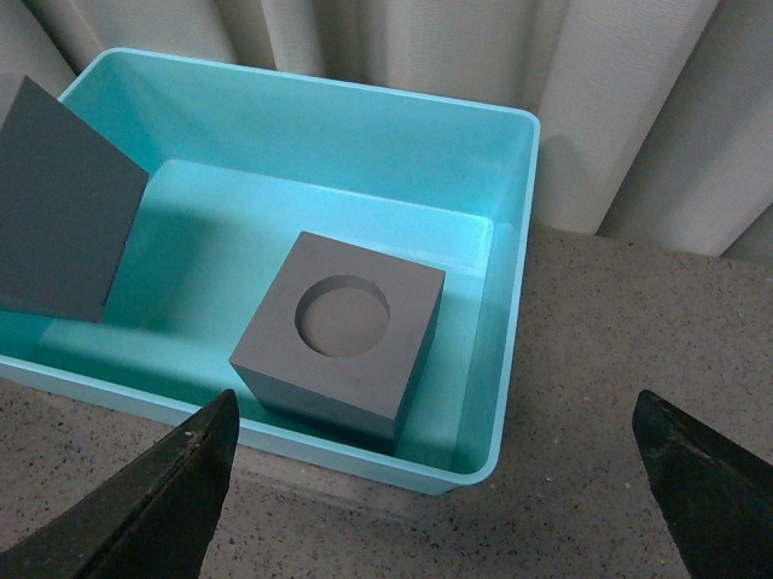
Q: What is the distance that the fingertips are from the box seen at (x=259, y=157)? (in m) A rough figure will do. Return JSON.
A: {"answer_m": 0.35}
